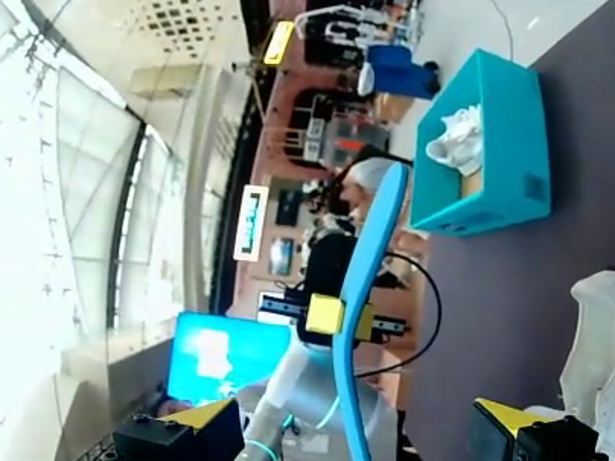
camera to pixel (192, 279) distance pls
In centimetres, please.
I'd say 638.7 centimetres.
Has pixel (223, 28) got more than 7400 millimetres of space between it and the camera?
no
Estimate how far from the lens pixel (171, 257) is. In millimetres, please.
Close to 6299 millimetres.
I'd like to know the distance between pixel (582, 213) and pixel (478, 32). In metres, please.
~2.857 metres
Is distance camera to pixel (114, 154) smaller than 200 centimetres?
no
